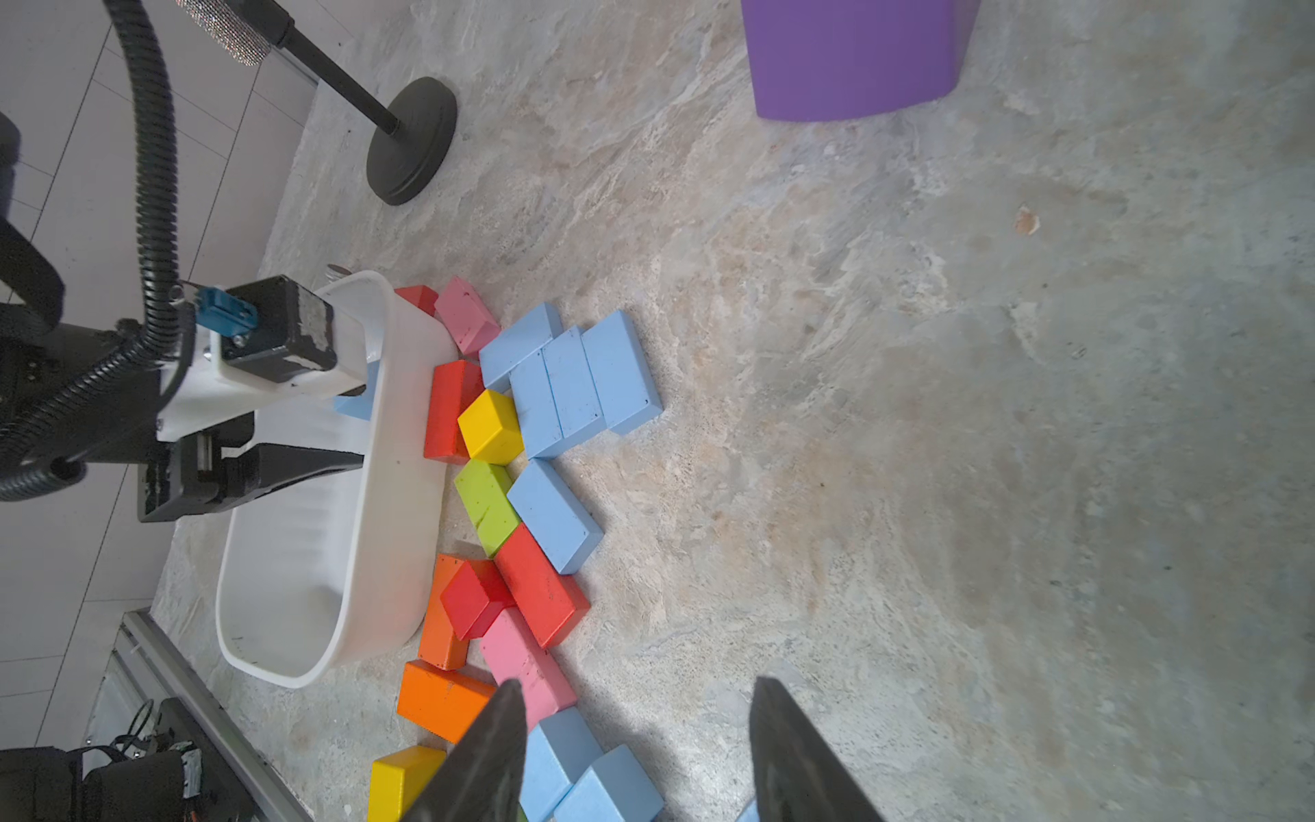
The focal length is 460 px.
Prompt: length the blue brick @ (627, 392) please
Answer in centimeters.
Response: 6.4 cm.

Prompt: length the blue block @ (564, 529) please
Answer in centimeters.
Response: 6.4 cm.

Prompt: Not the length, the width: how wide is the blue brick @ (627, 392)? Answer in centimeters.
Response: 3.3 cm.

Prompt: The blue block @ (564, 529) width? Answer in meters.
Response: 0.034 m.

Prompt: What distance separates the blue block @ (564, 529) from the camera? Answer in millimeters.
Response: 257 mm.

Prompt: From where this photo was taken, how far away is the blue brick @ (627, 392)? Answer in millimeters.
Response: 254 mm.

